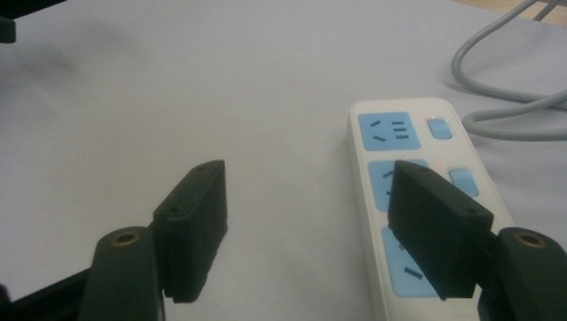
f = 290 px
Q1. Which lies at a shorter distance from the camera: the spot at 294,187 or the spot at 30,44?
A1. spot at 294,187

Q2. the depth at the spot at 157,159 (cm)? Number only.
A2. 22.9

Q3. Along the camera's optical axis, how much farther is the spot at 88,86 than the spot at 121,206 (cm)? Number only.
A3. 9.7

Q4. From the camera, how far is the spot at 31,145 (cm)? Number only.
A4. 25.3

